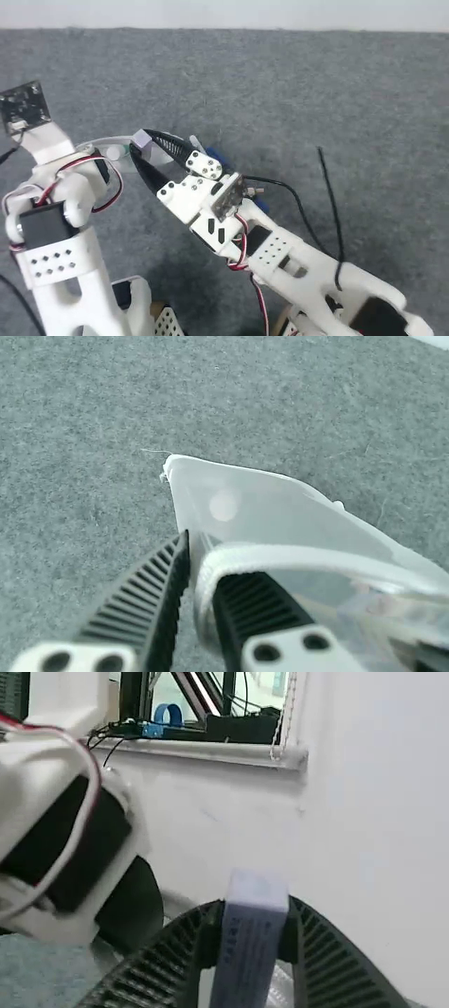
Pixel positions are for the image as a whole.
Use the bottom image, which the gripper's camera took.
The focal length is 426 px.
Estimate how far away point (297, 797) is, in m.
0.632
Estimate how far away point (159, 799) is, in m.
0.983
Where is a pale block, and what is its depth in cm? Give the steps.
Pixel: (244, 954)
Edge pixels: (218, 958), (273, 967)
Span in pixels = sqrt((273 - 218)^2 + (967 - 958)^2) = 56 px
Physical span: about 1.6 cm
Depth = focal length * physical span / span in pixels = 426 * 1.6 / 56 = 12.2 cm
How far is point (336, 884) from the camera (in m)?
0.570
